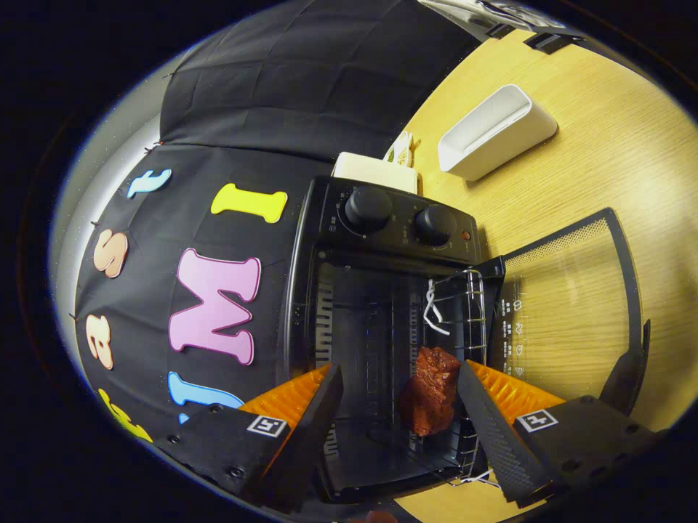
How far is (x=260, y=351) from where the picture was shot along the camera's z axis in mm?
620

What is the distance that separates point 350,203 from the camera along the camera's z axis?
6.88 inches

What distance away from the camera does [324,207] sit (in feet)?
0.587

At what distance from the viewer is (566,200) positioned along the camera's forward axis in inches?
5.21

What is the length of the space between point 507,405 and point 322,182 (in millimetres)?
211

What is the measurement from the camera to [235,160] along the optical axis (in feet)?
3.131

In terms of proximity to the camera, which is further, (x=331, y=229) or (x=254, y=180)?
(x=254, y=180)

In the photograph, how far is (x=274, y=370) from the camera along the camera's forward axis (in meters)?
0.599

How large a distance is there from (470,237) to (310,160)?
1.004 meters

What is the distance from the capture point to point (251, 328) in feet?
2.128

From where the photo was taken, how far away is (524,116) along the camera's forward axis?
0.422ft

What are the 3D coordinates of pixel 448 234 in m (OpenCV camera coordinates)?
(0.085, -0.027, 0.193)

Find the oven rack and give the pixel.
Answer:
(464, 305)

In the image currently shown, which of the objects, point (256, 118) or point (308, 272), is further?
point (256, 118)

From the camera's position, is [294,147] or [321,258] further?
[294,147]

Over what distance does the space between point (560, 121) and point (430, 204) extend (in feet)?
0.607

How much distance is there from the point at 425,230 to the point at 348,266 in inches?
2.91

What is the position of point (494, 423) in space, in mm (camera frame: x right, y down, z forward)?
(54, 76, 60)
